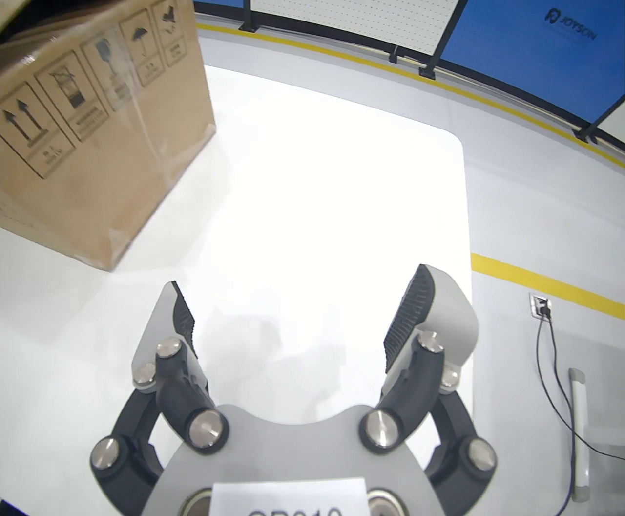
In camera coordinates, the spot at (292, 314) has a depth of 229 millimetres.
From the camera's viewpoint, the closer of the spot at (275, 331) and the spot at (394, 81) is the spot at (275, 331).
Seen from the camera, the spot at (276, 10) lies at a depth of 1782 millimetres.
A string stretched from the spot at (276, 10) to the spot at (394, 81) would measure 1124 millimetres.
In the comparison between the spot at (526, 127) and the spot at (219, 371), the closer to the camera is the spot at (219, 371).
